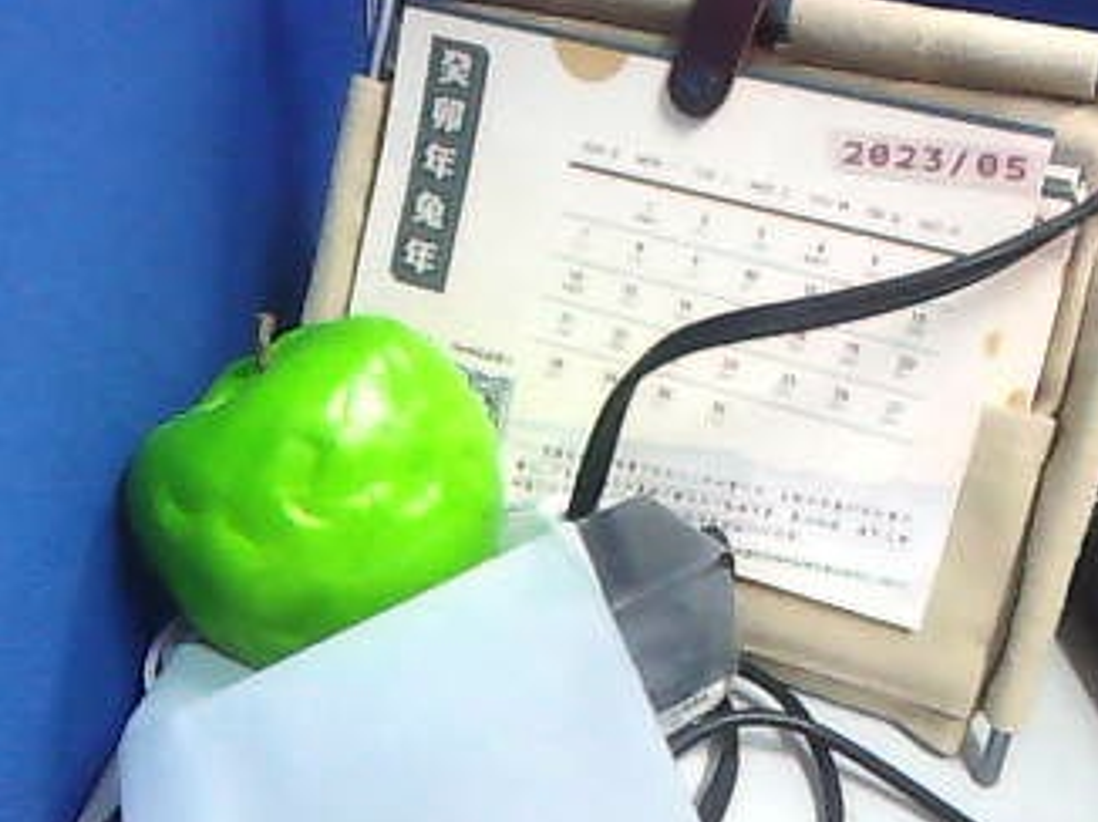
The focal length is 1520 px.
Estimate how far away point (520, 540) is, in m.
0.340
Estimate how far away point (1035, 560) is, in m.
0.339
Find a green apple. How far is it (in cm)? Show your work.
Pixel: (318, 483)
Endpoints: (145, 563), (482, 400)
Apparent size = sqrt((482 - 145)**2 + (563 - 400)**2) = 374 px
Actual size ~ 8.0 cm
Distance = focal length * actual size / apparent size = 1520 * 8.0 / 374 = 32.5 cm
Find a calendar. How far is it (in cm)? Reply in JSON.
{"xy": [675, 230], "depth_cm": 35.7}
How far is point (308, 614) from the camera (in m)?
0.315
